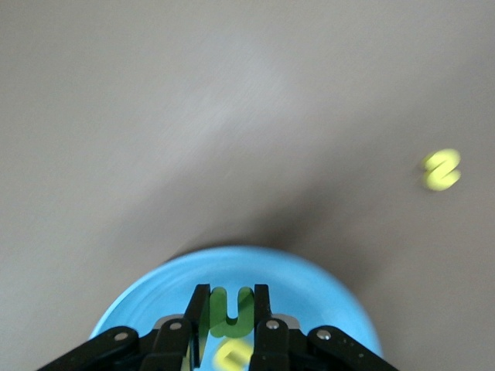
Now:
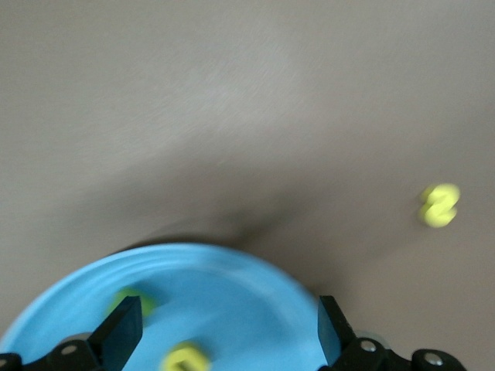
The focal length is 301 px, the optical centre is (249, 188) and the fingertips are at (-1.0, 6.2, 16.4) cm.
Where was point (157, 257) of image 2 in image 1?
[199, 265]
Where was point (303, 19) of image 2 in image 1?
[276, 30]
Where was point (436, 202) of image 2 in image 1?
[437, 168]
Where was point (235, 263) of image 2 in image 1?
[267, 261]
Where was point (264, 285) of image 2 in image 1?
[296, 277]
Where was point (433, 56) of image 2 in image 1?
[404, 33]
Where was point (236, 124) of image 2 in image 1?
[235, 136]
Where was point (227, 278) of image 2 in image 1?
[263, 275]
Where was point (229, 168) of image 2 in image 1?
[238, 176]
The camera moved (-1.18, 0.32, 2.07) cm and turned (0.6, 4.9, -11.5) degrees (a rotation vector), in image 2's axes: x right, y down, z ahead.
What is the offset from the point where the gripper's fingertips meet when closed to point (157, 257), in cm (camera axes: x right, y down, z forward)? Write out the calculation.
In image 1: (199, 265)
Lens distortion: small
Corrected for the turn = (199, 265) rotated by (-0.6, -4.9, 11.5) degrees = (157, 256)
Parallax in y = 256 - 257 = -1 px, too small to triangulate
Depth by eye ~ 17.1 cm
Right of the camera = (x - centre x) * depth / focal length = (157 - 249) * 17.1 / 301 = -5.2 cm
Down from the camera = (y - centre y) * depth / focal length = (257 - 188) * 17.1 / 301 = 3.9 cm
From the fingertips = (right, down, depth) - fingertips = (-5.2, 3.9, 17.1) - (-1.0, 6.2, 16.4) = (-4.2, -2.3, 0.7) cm
Between the fingers? no
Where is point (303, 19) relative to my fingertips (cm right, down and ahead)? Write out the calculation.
In image 1: (276, 30)
Lens distortion: small
Corrected for the turn = (276, 30) rotated by (-0.6, -4.9, 11.5) degrees = (280, 41)
Parallax in x = 280 - 303 = -23 px
Pixels from centre = 280 - 249 = 31 px
Depth = (focal length * move right - pixels from centre * move ahead) / parallax = (301 * (-1.18) - 31 * 2.07) / (-23) = (-355.18 - 64.17) / (-23) = -419.35 / (-23) = 18.2 cm
Right of the camera ~ 3.3 cm
Down from the camera ~ -10.4 cm
From the fingertips = (right, down, depth) - fingertips = (3.3, -10.4, 18.2) - (-1.0, 6.2, 16.4) = (4.3, -16.6, 1.8) cm
Between the fingers? no
